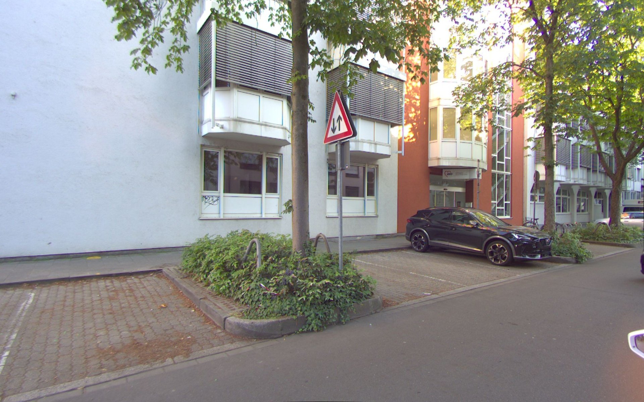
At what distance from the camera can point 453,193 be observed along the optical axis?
798 inches

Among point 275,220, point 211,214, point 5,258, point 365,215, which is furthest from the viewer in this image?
point 365,215

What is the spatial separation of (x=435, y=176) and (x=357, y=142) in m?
10.6

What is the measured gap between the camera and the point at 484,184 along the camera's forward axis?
20.2 m

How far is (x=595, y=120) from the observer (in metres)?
16.5

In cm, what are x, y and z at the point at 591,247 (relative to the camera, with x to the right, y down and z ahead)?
(1023, 162, 1264)

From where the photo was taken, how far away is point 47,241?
7708mm

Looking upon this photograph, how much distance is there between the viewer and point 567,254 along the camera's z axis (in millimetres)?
9851

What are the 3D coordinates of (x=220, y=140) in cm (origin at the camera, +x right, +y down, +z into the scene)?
(-319, -186, 1013)

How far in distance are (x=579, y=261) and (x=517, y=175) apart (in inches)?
582

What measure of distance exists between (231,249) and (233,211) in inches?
197

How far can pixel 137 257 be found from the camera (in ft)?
27.0

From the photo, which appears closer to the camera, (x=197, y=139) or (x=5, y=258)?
(x=5, y=258)

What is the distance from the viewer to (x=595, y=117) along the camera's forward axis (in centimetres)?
1616

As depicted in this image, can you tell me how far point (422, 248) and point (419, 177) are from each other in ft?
19.7

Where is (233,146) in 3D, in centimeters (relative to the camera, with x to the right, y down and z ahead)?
(-286, -173, 1038)

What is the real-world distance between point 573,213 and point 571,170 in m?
5.16

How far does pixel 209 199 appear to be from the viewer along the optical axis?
10.0m

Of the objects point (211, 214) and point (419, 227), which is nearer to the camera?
point (211, 214)

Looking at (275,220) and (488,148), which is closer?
(275,220)

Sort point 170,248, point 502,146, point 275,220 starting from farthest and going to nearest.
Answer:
1. point 502,146
2. point 275,220
3. point 170,248

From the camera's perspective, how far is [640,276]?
24.0 feet

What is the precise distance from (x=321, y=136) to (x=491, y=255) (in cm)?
663
